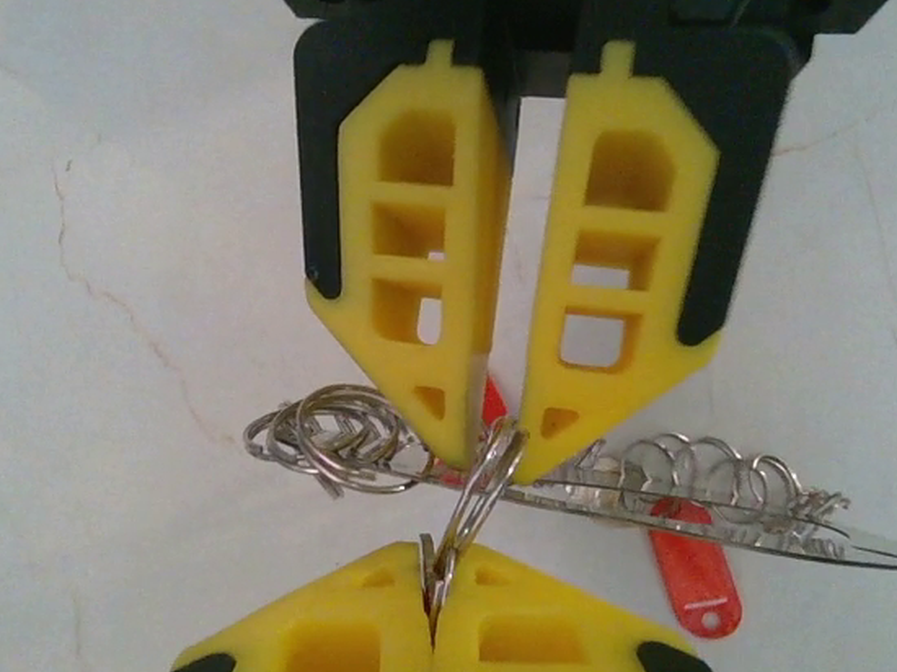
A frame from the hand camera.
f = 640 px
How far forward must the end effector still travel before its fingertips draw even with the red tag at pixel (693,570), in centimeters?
The approach depth from the fingertips to the red tag at pixel (693,570) is about 9.6cm.
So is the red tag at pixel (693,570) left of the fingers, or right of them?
For alignment with the red tag at pixel (693,570), the direction of travel is right.
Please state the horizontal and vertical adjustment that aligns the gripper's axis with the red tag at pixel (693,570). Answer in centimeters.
The sideways and vertical offset from the gripper's axis to the red tag at pixel (693,570) is 9.1cm to the right and 9.6cm down.
